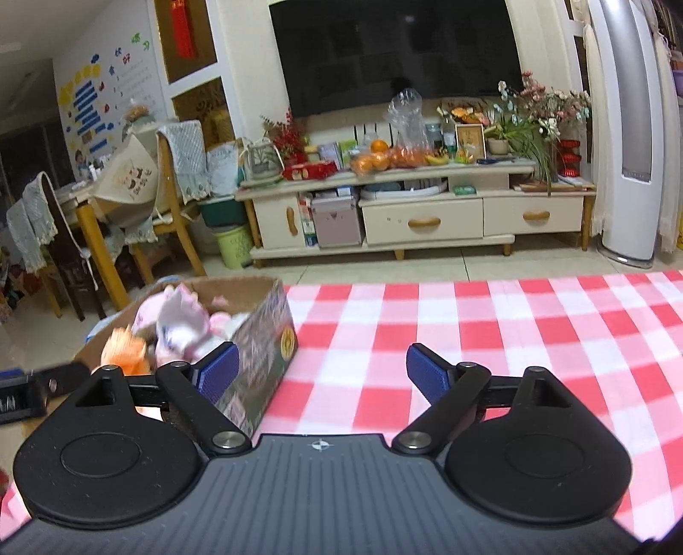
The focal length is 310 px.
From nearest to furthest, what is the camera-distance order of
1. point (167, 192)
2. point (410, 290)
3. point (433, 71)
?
point (410, 290), point (433, 71), point (167, 192)

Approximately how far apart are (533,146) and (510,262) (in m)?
0.512

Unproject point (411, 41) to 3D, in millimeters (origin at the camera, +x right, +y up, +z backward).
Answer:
(386, 997, -1086)

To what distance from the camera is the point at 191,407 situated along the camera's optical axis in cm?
6.7

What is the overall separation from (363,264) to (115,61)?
2138mm

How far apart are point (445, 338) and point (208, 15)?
1.878 metres

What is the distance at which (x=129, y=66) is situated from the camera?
147.1 centimetres

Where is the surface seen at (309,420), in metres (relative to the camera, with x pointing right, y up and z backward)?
(-0.013, -0.140, -0.271)

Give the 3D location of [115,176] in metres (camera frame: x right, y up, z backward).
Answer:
(-0.930, 0.417, -1.151)

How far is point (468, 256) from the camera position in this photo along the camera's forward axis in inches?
50.00

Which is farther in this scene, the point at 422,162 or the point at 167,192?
the point at 167,192

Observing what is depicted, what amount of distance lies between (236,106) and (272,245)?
2.524 feet

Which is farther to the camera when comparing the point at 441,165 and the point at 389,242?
the point at 389,242

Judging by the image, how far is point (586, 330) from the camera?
26.8 centimetres

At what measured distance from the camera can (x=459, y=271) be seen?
1188mm

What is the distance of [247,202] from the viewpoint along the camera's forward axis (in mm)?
1433

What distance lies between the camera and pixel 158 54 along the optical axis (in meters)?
1.386

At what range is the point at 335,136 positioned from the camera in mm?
1437

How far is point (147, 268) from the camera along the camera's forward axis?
1.592 metres

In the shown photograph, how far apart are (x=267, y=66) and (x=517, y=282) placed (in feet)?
4.951

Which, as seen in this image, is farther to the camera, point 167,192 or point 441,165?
point 167,192

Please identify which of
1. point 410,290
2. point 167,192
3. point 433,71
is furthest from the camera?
point 167,192

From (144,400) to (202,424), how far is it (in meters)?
0.033
